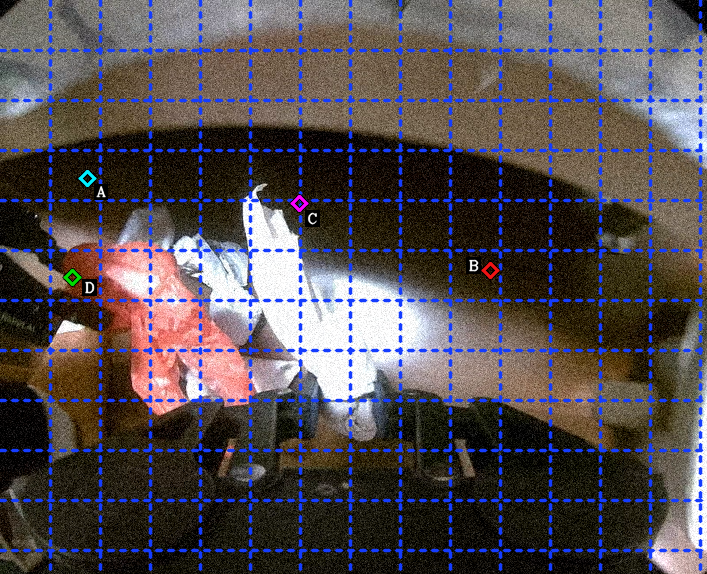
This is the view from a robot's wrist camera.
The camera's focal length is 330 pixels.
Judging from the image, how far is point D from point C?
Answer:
~9.7 in
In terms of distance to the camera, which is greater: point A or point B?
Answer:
Point A is deeper.
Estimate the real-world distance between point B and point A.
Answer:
Around 25.3 in.
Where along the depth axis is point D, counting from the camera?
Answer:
The depth is 6.5 in.
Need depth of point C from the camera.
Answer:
Approximately 13.7 in.
